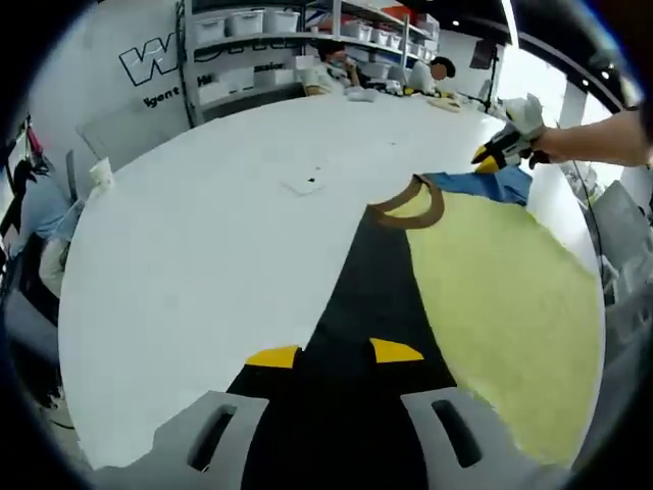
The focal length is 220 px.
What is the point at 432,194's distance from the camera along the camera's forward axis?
0.897 ft

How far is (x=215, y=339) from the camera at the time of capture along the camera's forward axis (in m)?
0.144

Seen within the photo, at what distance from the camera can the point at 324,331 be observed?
5.95 inches

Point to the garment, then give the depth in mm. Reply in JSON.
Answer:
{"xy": [480, 296], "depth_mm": 170}

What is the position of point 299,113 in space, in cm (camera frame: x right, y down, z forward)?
(-9.3, -39.1, 55.9)

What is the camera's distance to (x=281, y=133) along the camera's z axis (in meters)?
0.432

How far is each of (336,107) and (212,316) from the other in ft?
2.320

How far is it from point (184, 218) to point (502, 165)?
522mm

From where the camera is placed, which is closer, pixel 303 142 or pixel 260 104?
pixel 303 142

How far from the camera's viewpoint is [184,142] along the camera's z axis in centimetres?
46.5

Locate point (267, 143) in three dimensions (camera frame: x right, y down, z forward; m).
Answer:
(-0.127, -0.205, 0.392)

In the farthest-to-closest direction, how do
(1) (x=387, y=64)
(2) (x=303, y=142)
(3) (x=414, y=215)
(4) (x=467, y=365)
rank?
(1) (x=387, y=64), (2) (x=303, y=142), (3) (x=414, y=215), (4) (x=467, y=365)

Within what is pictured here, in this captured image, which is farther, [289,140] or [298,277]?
[289,140]

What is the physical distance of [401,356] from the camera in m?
0.085

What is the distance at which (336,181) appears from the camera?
0.954 ft

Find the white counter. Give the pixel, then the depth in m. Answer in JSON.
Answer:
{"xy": [224, 225], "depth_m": 0.231}

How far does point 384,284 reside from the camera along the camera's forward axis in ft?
0.592

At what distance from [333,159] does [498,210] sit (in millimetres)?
285

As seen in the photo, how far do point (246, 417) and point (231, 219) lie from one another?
226 mm
